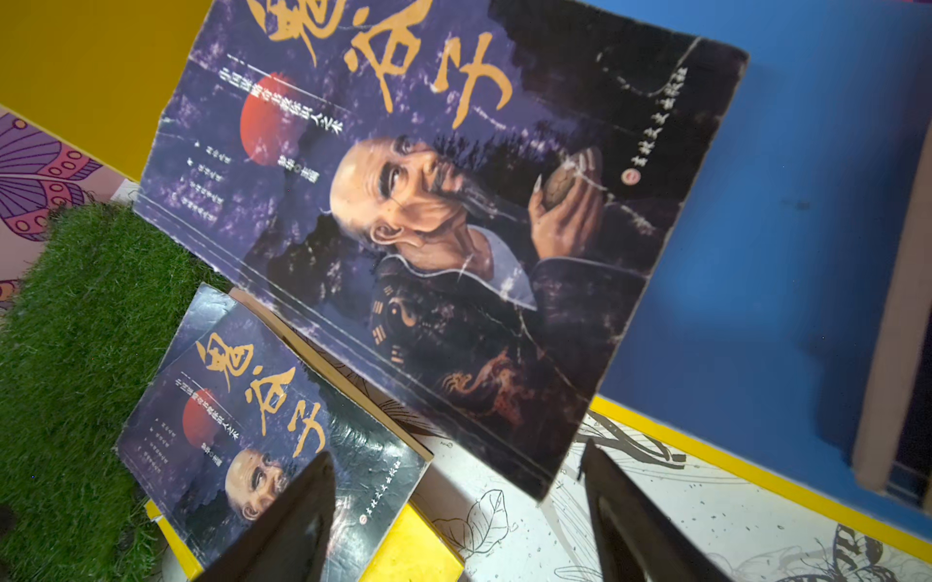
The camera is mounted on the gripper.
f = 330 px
Q1. In the camera view, which side of the turf, left or right, faces away from the gripper?
Options: right | left
A1. left

Q2. Which direction, right or left, do you sweep the turf to get it closer to the gripper, as the camera sees it?
Options: right | left
A2. right

Q3. Which way should the blue board seen at (745,352) be pushed to move it toward the nearest side edge of the photo, left or right?
Options: right | left
A3. right

